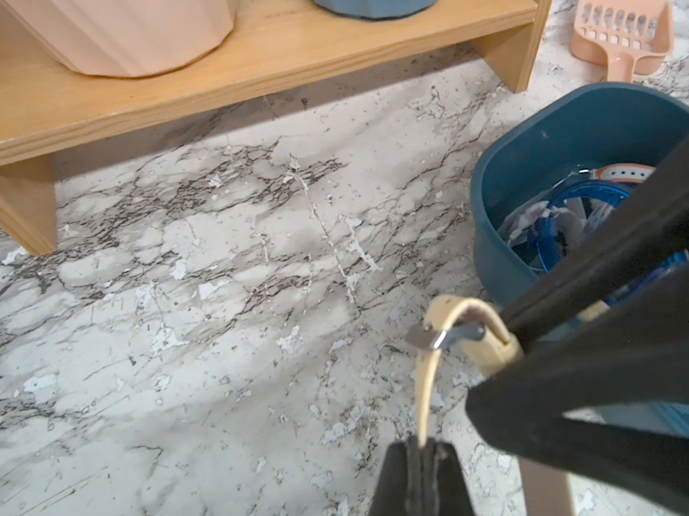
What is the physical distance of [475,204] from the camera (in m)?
0.203

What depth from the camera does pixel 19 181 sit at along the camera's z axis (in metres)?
0.279

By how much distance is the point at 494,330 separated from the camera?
0.085 m

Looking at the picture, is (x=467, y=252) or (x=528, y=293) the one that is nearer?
(x=528, y=293)

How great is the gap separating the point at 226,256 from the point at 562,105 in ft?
0.733

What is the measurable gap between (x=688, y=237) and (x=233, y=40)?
26.4 centimetres

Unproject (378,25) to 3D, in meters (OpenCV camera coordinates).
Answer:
(0.023, -0.141, 0.264)

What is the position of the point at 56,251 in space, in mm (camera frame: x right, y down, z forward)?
(-173, -6, 296)

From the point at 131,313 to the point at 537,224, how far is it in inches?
9.24

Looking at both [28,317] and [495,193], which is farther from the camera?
[28,317]

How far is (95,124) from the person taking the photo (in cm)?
24.0

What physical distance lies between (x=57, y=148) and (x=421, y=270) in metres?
0.205

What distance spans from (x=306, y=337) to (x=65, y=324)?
135mm

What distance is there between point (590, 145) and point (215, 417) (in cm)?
26.6

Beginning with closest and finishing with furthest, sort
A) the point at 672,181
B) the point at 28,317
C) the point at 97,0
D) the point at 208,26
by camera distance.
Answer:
the point at 672,181, the point at 97,0, the point at 208,26, the point at 28,317

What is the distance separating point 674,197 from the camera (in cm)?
6.7

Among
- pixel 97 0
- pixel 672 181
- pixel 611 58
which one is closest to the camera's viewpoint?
pixel 672 181

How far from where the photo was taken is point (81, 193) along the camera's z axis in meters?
0.317

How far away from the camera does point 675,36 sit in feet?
1.170

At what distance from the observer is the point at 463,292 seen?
0.252 m

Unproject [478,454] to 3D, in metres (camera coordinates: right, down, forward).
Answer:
(0.068, 0.091, 0.210)

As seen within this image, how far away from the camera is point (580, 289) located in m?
0.079

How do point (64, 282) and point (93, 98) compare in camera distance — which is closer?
point (93, 98)
